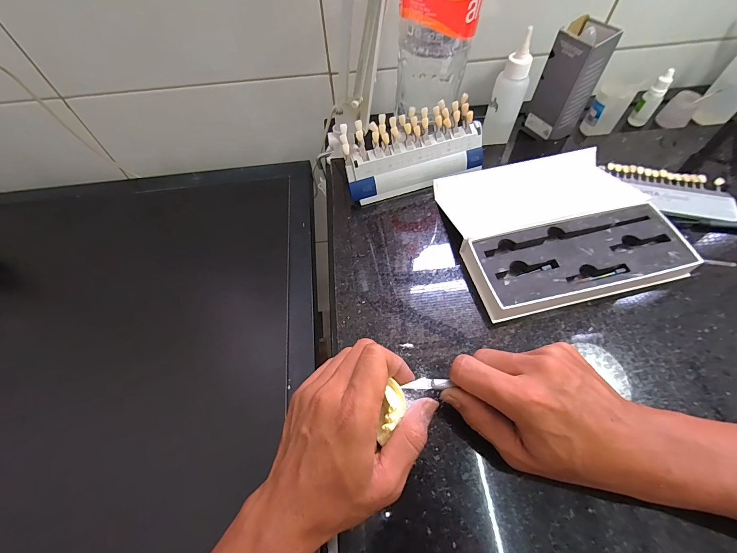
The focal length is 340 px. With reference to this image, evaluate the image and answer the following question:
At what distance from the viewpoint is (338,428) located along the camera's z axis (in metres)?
0.226

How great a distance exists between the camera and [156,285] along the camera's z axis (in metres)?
0.692

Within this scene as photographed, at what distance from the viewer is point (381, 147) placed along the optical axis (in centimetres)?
38.8

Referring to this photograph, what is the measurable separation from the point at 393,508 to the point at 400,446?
0.180 ft

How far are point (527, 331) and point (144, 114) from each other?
684mm

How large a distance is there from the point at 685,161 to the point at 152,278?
981mm

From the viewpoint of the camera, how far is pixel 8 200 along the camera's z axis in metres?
0.522

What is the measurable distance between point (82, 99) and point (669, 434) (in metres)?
0.803

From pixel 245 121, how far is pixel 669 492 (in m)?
0.736

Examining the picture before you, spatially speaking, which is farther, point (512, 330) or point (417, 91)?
point (417, 91)

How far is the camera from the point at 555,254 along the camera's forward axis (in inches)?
13.34

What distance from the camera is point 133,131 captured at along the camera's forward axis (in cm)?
58.2

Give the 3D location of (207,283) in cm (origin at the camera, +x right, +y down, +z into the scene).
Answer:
(-37.7, 1.6, 78.2)

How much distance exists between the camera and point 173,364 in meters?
0.704

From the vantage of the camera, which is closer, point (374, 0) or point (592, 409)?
point (592, 409)

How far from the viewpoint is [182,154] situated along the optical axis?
24.92 inches

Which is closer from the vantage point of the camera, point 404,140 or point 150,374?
point 404,140

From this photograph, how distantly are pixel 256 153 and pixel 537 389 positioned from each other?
637 millimetres

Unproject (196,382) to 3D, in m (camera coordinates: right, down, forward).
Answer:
(-0.377, 0.233, 0.736)

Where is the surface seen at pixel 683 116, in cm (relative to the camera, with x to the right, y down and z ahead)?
(44.7, -22.7, 47.6)

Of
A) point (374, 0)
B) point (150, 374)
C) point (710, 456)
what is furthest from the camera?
point (150, 374)

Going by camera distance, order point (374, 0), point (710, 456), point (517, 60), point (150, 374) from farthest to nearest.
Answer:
point (150, 374)
point (517, 60)
point (374, 0)
point (710, 456)

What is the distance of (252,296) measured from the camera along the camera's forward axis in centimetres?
86.2
